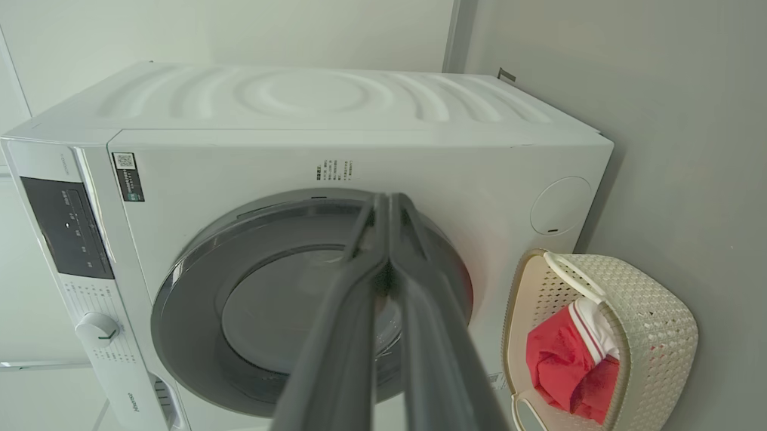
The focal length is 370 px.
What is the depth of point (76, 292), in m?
0.50
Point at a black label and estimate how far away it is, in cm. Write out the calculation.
Pixel: (129, 177)
Endpoints: (122, 152), (133, 200)
Size in pixels = √((133 - 122)² + (200 - 152)²) = 49 px
True size ≈ 6.0 cm
Distance from the camera = focal length · true size / size in pixels = 370 · 6.0 / 49 = 45.3 cm
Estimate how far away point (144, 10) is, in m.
0.84
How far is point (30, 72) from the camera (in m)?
0.87
